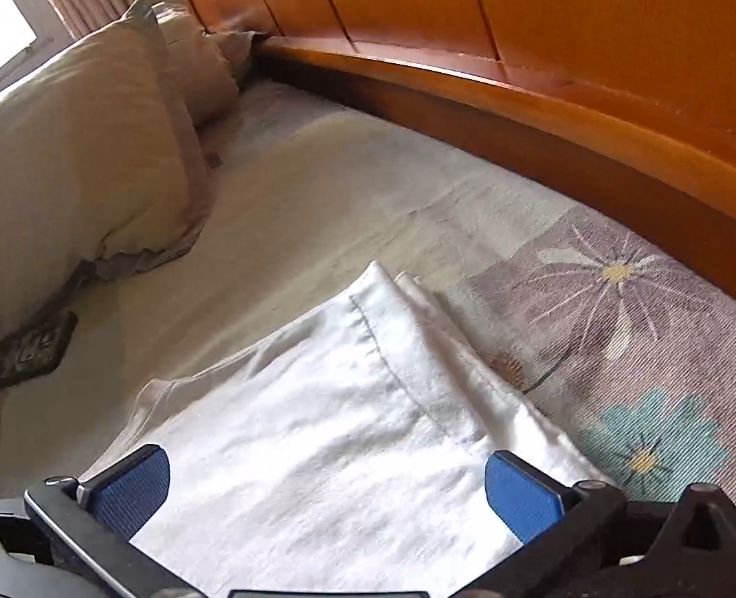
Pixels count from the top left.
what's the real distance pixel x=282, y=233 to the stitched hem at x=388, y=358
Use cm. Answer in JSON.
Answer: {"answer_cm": 19.6}
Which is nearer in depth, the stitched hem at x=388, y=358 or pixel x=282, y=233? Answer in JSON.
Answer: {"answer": "stitched hem at x=388, y=358"}
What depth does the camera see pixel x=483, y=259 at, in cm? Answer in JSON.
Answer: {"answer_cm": 28.5}
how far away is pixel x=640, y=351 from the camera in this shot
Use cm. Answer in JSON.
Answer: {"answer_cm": 20.2}
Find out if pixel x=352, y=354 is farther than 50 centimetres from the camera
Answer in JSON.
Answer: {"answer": false}
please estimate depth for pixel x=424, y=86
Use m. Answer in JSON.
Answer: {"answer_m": 0.364}
